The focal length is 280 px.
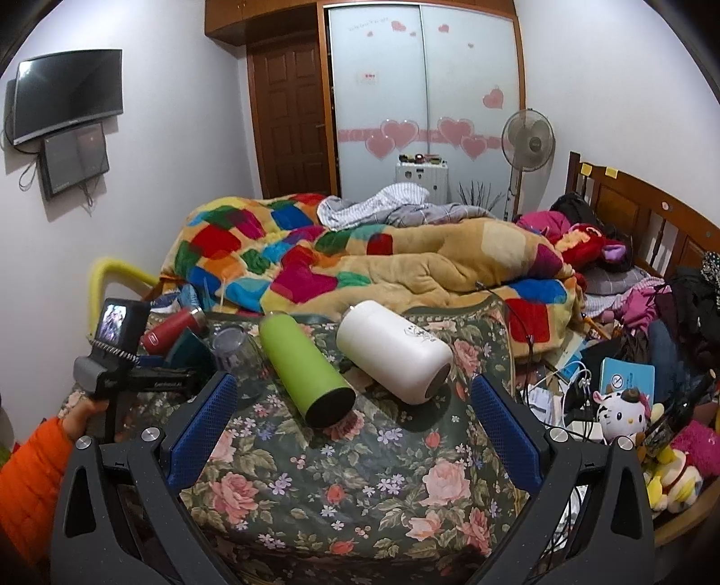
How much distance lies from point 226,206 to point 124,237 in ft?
2.68

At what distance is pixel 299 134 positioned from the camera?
2444mm

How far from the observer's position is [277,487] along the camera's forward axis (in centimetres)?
24.7

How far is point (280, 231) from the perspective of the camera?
40.13 inches

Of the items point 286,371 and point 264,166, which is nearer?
point 286,371

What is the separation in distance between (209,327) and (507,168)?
2.31 metres

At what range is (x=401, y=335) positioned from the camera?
0.31 metres

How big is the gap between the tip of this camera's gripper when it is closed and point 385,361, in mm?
182

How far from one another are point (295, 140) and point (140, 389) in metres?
2.85

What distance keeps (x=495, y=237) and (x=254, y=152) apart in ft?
9.13

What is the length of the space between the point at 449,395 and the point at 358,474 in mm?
152

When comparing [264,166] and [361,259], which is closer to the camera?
[361,259]

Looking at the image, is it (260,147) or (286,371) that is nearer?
(286,371)

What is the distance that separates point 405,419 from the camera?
308mm

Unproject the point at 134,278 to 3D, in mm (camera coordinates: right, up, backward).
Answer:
(-1239, 111, -1234)

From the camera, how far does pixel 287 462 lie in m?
0.27

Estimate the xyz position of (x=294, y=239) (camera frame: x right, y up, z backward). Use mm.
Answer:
(-194, 199, -926)

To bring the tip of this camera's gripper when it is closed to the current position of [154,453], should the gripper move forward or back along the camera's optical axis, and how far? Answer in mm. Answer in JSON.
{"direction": "back", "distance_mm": 67}

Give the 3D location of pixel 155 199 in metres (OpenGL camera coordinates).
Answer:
(-1.266, 0.634, -1.387)

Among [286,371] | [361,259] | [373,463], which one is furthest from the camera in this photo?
[361,259]

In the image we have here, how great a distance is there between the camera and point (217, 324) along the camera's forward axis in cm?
48.5

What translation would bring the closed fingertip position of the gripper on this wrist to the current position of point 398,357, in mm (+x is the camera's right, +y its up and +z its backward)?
(50, -28, -166)

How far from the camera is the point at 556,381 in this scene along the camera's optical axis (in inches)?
20.26

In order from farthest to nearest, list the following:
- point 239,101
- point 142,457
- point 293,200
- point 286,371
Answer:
point 239,101
point 293,200
point 286,371
point 142,457

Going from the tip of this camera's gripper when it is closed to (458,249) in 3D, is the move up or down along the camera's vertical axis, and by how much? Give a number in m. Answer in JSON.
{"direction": "up", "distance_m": 0.162}

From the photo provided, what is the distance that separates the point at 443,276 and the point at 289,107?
260.7cm

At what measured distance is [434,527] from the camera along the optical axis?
0.648ft
